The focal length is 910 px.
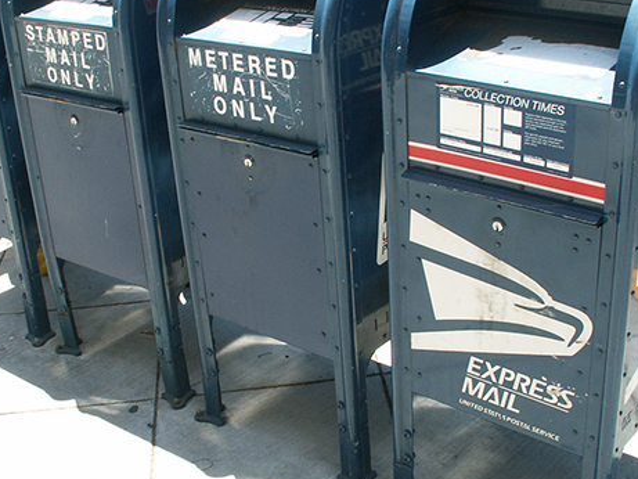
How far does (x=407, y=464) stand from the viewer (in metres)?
3.42

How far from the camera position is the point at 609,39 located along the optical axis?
9.28 feet

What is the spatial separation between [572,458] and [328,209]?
1501 mm

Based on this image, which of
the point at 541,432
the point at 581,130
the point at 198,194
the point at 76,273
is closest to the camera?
the point at 581,130

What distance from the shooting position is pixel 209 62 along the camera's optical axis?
3.36 metres

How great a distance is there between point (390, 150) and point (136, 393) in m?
2.05

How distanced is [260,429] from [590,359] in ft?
5.62

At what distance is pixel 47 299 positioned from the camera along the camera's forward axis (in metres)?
5.41

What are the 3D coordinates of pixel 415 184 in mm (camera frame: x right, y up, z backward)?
(311, 176, -2948)

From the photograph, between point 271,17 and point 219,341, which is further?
point 219,341

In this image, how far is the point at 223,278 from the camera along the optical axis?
12.4 feet

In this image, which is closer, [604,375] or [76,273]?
[604,375]

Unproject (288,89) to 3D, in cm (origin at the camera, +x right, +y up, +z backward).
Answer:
(-11, 52, -317)

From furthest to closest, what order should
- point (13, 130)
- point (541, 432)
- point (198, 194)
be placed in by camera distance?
point (13, 130), point (198, 194), point (541, 432)

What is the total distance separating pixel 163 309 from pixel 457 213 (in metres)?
1.73

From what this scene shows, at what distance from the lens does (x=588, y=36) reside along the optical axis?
2.86m

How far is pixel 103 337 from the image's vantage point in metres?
4.86

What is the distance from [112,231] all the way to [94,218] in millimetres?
118

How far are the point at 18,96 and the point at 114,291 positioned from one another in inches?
59.7

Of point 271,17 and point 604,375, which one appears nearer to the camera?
point 604,375

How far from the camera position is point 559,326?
284 centimetres

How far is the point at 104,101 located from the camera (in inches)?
151

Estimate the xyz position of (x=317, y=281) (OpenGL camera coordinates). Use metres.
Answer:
(-0.01, -0.16, -3.46)
